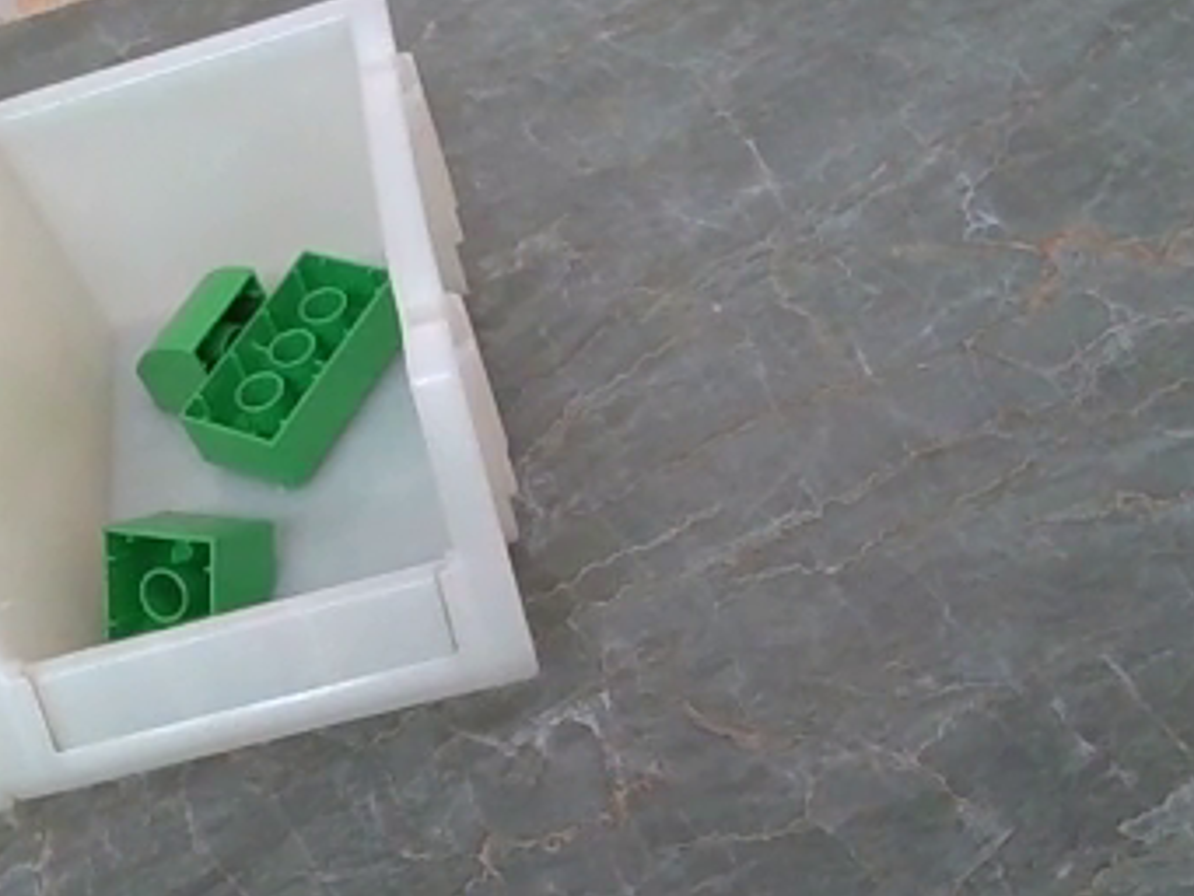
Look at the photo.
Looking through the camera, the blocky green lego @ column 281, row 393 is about 35 cm away.
